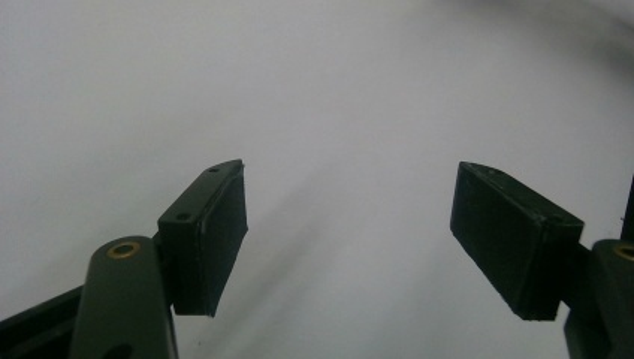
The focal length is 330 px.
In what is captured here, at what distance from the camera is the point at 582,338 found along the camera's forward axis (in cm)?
6.4

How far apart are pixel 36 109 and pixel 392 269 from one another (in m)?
0.205

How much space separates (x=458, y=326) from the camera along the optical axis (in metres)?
0.162

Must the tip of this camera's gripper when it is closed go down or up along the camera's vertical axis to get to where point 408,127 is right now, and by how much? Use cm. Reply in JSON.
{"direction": "up", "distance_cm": 3.7}

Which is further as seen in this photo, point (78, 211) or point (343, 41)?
point (343, 41)

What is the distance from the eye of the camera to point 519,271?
7.6cm

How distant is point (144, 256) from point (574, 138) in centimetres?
30.3

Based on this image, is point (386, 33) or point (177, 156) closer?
point (177, 156)

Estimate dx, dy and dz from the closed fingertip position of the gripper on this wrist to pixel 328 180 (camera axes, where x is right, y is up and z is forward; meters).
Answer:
(-0.004, 0.002, 0.075)

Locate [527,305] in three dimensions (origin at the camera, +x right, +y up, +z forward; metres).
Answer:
(0.049, -0.029, 0.075)

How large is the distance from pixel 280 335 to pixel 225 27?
0.204 m

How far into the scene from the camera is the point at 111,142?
0.170 m

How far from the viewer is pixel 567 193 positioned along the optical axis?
0.222 meters

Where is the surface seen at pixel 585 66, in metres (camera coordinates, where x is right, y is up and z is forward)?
(0.251, 0.106, 0.301)

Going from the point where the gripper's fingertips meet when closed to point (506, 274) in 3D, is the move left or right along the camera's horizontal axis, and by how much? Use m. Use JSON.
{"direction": "right", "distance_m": 0.038}

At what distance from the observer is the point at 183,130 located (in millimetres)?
182

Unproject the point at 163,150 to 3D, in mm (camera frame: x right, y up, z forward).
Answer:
(-82, 16, 174)

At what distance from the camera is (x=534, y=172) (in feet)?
0.738

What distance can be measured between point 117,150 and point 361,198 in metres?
0.133

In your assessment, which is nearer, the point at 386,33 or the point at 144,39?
the point at 144,39

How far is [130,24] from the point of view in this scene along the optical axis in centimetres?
21.3

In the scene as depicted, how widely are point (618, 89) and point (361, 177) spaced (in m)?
0.281

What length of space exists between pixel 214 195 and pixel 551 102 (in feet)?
0.966

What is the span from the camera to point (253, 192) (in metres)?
0.174

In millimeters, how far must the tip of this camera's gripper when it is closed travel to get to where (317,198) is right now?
69

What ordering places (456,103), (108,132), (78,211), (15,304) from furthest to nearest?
(456,103) → (108,132) → (78,211) → (15,304)

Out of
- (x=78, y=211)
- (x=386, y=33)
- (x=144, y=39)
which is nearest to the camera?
(x=78, y=211)
